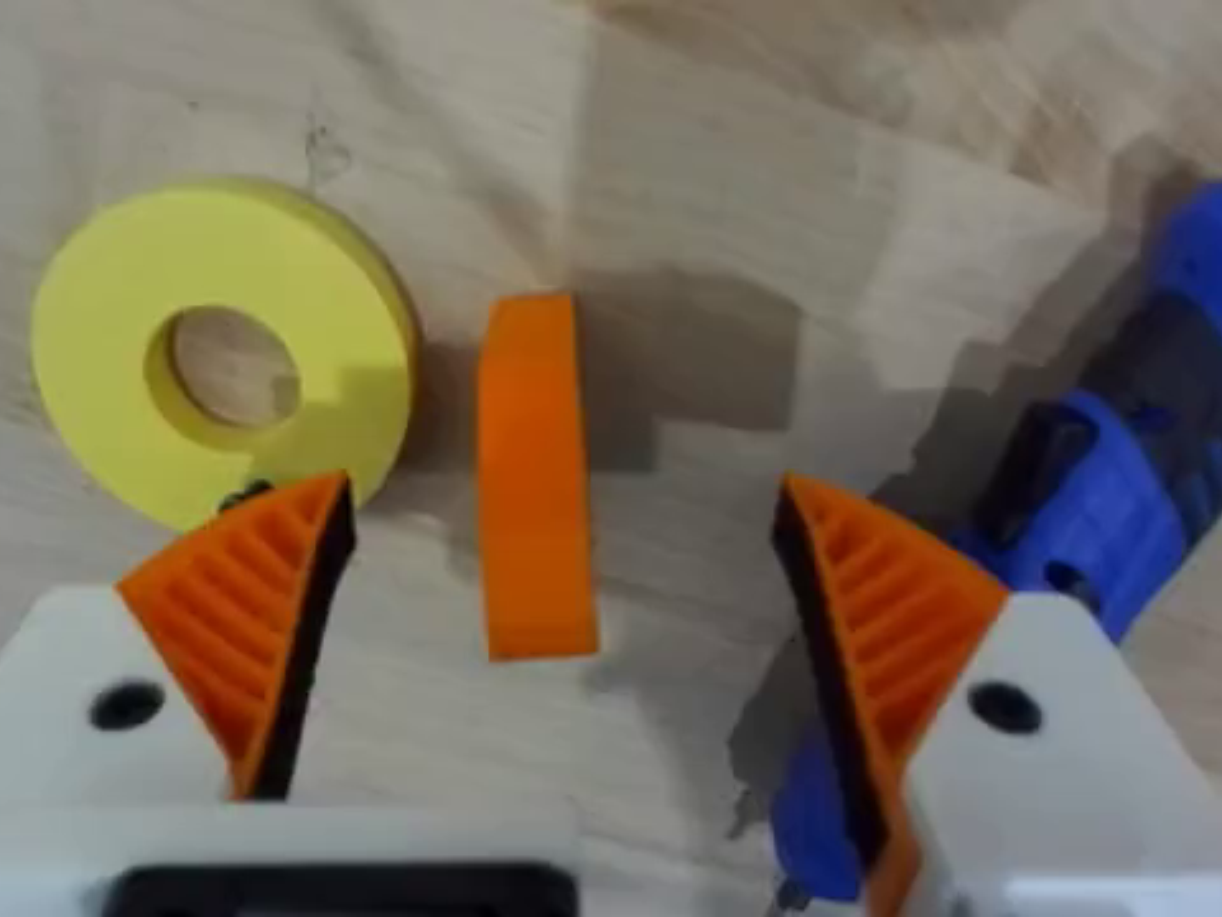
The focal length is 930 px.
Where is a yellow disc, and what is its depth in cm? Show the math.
Pixel: (220, 243)
Edge pixels: (38, 380), (411, 321)
Apparent size = √((411 - 38)² + (380 - 321)²) = 378 px
True size ≈ 9.0 cm
Depth = focal length × true size / apparent size = 930 × 9.0 / 378 = 22.1 cm
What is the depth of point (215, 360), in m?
0.233
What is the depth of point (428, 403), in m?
0.240
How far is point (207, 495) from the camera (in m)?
0.235
